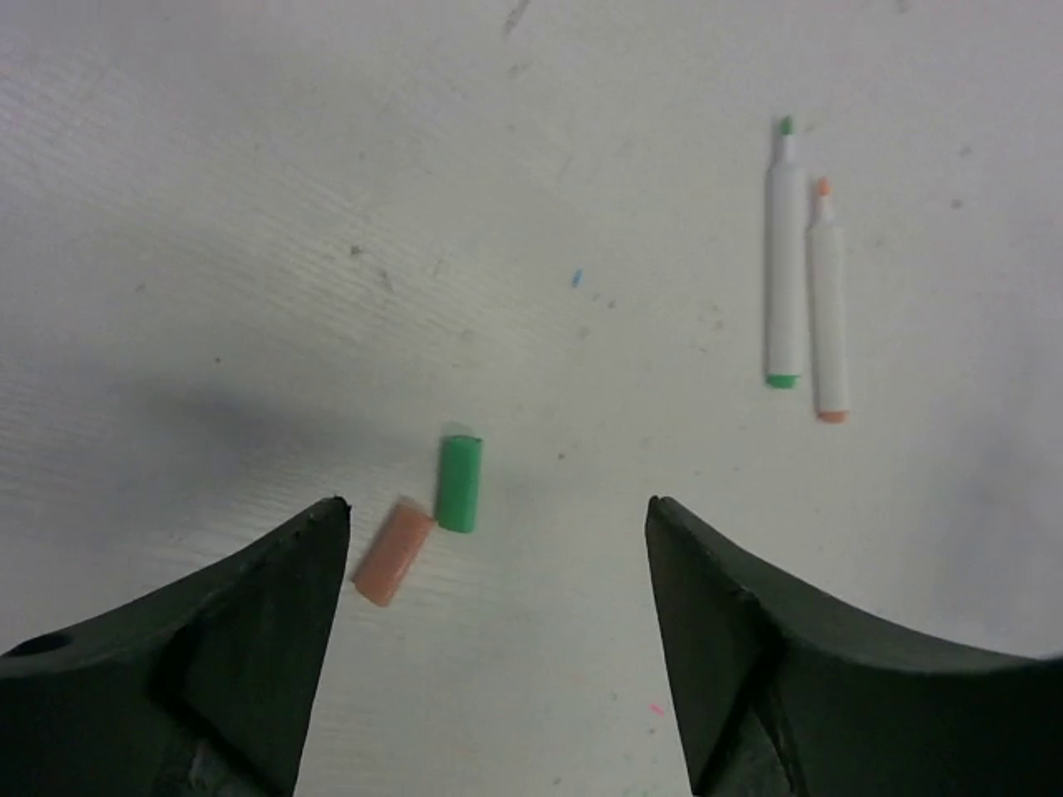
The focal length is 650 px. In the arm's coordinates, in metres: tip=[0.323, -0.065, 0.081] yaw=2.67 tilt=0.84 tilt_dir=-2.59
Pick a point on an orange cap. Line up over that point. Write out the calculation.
Orange cap: at (394, 550)
Spot straight below the gripper: (406, 451)
Error right in the image ≈ -0.006 m
Error up in the image ≈ -0.031 m
Image right, in the arm's axes = (cos(yaw), sin(yaw)) = (cos(2.67), sin(2.67)) = (-0.891, 0.454)
Image up, in the arm's axes = (-sin(yaw), cos(yaw)) = (-0.454, -0.891)
Move = error right · image right + error up · image up = -0.006 · (-0.891, 0.454) + (-0.031) · (-0.454, -0.891) = (0.019, 0.025) m
Target = tip + move = (0.323, -0.065) + (0.019, 0.025) = (0.342, -0.040) m
Length of the move = √(0.019² + 0.025²) = 0.031 m
Lined up to begin with (within 0.02 m)? 0.031 ≥ 0.02, so no
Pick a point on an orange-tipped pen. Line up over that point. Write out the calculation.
Orange-tipped pen: at (827, 299)
Spot straight below the gripper: (406, 451)
Error right in the image ≈ 0.195 m
Error up in the image ≈ 0.050 m
Image right, in the arm's axes = (cos(yaw), sin(yaw)) = (cos(2.67), sin(2.67)) = (-0.891, 0.454)
Image up, in the arm's axes = (-sin(yaw), cos(yaw)) = (-0.454, -0.891)
Move = error right · image right + error up · image up = 0.195 · (-0.891, 0.454) + 0.050 · (-0.454, -0.891) = (-0.196, 0.044) m
Target = tip + move = (0.323, -0.065) + (-0.196, 0.044) = (0.127, -0.021) m
Length of the move = √((-0.196)² + 0.044²) = 0.201 m
Lined up to begin with (within 0.02 m)? 0.201 ≥ 0.02, so no
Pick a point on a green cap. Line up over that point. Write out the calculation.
Green cap: at (459, 482)
Spot straight below the gripper: (406, 451)
Error right in the image ≈ 0.016 m
Error up in the image ≈ -0.011 m
Image right, in the arm's axes = (cos(yaw), sin(yaw)) = (cos(2.67), sin(2.67)) = (-0.891, 0.454)
Image up, in the arm's axes = (-sin(yaw), cos(yaw)) = (-0.454, -0.891)
Move = error right · image right + error up · image up = 0.016 · (-0.891, 0.454) + (-0.011) · (-0.454, -0.891) = (-0.009, 0.017) m
Target = tip + move = (0.323, -0.065) + (-0.009, 0.017) = (0.314, -0.048) m
Length of the move = √((-0.009)² + 0.017²) = 0.019 m
Lined up to begin with (within 0.02 m)? 0.019 < 0.02, so yes
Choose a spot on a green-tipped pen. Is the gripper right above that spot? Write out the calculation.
Green-tipped pen: at (784, 249)
Spot straight below the gripper: (406, 451)
Error right in the image ≈ 0.164 m
Error up in the image ≈ 0.069 m
Image right, in the arm's axes = (cos(yaw), sin(yaw)) = (cos(2.67), sin(2.67)) = (-0.891, 0.454)
Image up, in the arm's axes = (-sin(yaw), cos(yaw)) = (-0.454, -0.891)
Move = error right · image right + error up · image up = 0.164 · (-0.891, 0.454) + 0.069 · (-0.454, -0.891) = (-0.177, 0.013) m
Target = tip + move = (0.323, -0.065) + (-0.177, 0.013) = (0.146, -0.052) m
Length of the move = √((-0.177)² + 0.013²) = 0.177 m
Lined up (within 0.02 m)? 0.177 ≥ 0.02, so no
